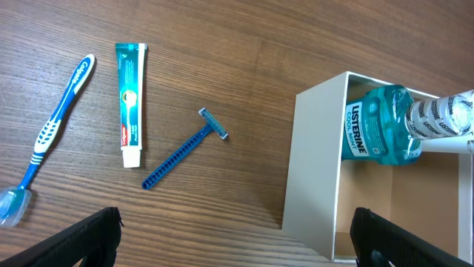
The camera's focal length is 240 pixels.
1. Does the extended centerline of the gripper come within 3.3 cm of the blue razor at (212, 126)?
No.
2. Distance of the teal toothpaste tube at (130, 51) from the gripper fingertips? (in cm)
25.2
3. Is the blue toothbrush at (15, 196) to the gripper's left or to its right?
left
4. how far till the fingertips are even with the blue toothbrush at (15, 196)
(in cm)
10.7
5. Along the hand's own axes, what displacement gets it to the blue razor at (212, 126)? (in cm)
left: 2.9, down: 4.6 and forward: 19.1
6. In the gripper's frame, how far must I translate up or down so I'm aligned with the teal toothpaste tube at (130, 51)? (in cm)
up: 3.6
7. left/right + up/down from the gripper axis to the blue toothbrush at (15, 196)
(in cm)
left: 21.1 and down: 8.1
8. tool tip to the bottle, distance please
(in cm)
19.0
